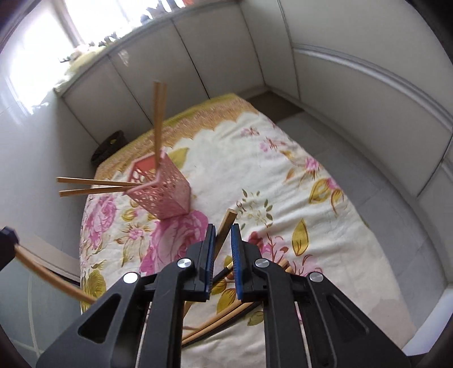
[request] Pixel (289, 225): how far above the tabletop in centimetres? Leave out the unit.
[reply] 0.0
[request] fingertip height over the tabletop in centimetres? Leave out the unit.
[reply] 11.6
